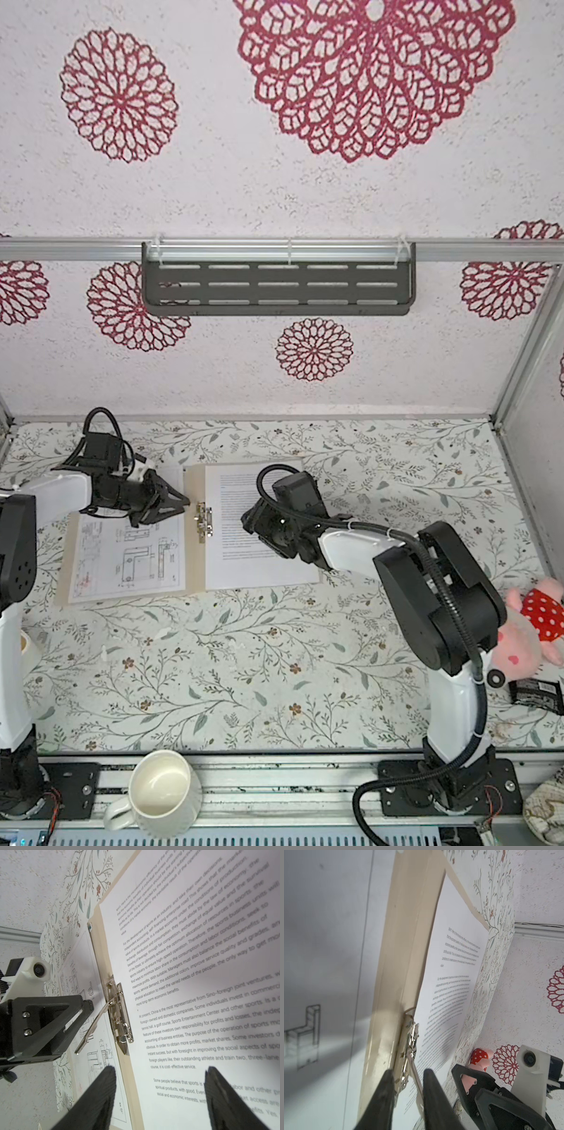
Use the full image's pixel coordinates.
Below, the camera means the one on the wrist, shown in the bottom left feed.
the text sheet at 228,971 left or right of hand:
right
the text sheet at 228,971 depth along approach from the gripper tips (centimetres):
4
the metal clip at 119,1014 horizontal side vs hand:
left
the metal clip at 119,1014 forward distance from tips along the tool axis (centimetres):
10
